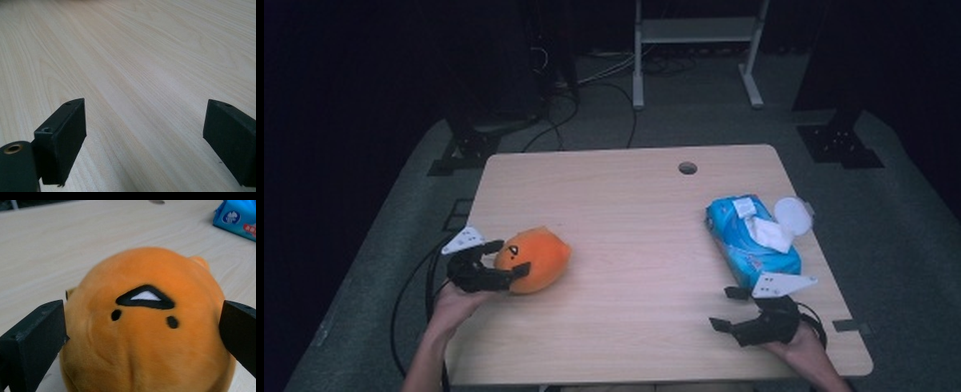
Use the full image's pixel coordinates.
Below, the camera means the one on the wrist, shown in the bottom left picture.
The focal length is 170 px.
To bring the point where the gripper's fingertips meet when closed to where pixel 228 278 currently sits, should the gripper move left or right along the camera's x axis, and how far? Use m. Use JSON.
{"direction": "right", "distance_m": 0.159}

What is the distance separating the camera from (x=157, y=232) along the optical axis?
37.1cm

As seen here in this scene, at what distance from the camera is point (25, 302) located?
20.8 cm

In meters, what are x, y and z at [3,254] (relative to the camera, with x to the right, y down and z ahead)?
(-0.190, -0.063, 0.261)

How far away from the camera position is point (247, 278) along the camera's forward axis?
29.7cm

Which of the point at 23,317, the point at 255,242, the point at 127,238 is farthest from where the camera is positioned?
the point at 255,242

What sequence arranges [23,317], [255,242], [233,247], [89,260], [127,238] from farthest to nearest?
[255,242]
[233,247]
[127,238]
[89,260]
[23,317]

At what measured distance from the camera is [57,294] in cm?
22.3

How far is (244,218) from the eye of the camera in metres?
0.380

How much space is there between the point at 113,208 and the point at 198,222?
21.7 cm

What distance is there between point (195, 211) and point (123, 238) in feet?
0.897

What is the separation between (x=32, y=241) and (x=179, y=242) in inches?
10.79

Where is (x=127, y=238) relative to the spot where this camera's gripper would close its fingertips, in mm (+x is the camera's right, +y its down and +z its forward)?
(-9, -119, 224)

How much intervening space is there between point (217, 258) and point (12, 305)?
0.340 meters

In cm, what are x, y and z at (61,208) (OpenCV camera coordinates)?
(-15.3, -20.0, 39.3)

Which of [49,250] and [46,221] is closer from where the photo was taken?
[49,250]

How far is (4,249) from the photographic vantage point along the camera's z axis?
269mm

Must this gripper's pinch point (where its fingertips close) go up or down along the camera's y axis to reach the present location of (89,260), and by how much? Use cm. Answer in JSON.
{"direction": "up", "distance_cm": 6.4}

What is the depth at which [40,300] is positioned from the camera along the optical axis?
0.700 feet

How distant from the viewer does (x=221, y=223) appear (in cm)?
41.1

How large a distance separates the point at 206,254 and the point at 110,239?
18.5 cm

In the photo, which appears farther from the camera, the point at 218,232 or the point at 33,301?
the point at 218,232

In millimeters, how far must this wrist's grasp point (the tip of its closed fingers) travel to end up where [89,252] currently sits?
209

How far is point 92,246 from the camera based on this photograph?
0.305 meters

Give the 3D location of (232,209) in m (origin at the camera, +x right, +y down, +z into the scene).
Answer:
(0.232, -0.193, 0.386)

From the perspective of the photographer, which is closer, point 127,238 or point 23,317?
point 23,317

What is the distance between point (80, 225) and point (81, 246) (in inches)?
2.86
